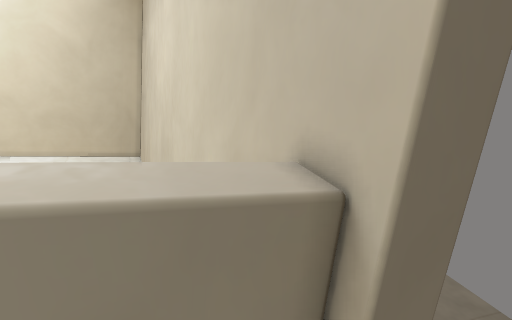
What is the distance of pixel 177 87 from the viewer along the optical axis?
1.178 meters

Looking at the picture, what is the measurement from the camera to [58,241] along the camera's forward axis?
0.221 m

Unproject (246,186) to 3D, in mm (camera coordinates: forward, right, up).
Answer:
(284, -8, -22)

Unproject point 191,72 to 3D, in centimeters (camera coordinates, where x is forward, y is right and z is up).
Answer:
(95.0, -17.9, 24.3)

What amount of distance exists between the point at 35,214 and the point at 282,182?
0.185 metres

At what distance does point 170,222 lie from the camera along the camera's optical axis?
9.64 inches

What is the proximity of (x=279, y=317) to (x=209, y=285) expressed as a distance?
8.1cm

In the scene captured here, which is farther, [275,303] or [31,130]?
[31,130]

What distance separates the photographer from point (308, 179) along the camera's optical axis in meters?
0.320

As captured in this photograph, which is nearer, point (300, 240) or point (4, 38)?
point (300, 240)

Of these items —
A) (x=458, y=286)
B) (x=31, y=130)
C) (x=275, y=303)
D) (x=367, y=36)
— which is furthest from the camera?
(x=31, y=130)

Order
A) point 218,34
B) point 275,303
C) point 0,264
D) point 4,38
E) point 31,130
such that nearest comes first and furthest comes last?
point 0,264
point 275,303
point 218,34
point 4,38
point 31,130

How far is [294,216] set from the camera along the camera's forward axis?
28.3 cm

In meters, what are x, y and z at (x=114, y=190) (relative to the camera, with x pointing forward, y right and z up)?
(0.247, -0.102, -0.022)

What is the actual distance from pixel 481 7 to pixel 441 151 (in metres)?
0.098

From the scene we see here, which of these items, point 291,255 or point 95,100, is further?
point 95,100

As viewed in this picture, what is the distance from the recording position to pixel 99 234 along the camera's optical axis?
229 millimetres

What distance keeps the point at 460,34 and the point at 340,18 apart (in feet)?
0.369

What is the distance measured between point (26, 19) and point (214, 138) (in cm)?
272.1

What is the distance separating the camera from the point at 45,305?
230 mm

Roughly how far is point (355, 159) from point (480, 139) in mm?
93

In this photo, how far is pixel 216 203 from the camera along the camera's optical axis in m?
0.255

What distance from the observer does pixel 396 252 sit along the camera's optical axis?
26.5 centimetres
